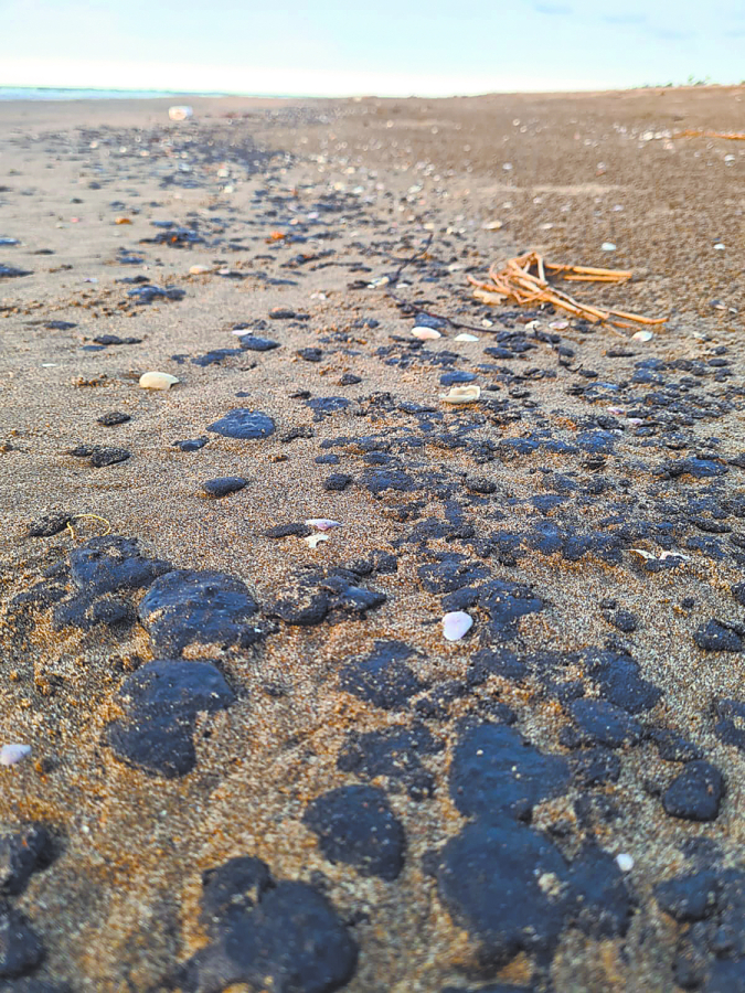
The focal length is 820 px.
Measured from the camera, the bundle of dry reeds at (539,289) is 1.049m away.
